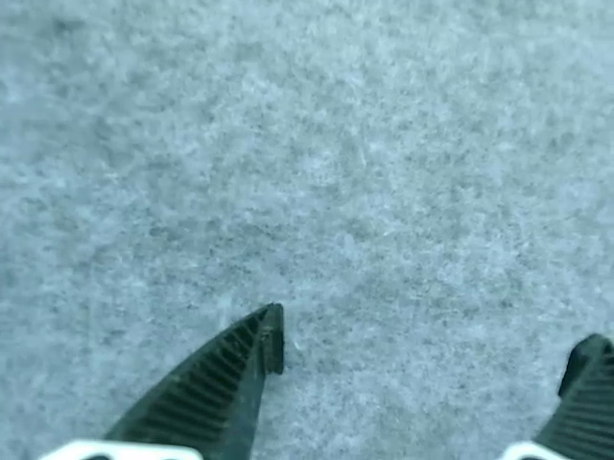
Which has the larger depth value, the surface at column 247, row 348 or the surface at column 416, row 347?
The surface at column 416, row 347.
What's the distance between the surface at column 240, row 170 and the surface at column 247, row 348?
1.9 inches.
Determine whether the surface at column 311, row 126 is positioned at a distance of less than 7 inches from the camera.
Yep.
I'd like the distance from the camera to the surface at column 537, row 37.
5.4 inches.
